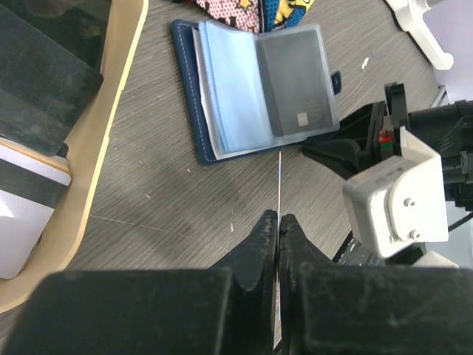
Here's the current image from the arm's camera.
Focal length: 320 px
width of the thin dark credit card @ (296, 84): 2.3 inches
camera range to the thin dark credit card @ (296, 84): 11.2 inches
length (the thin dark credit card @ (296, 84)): 3.5 inches
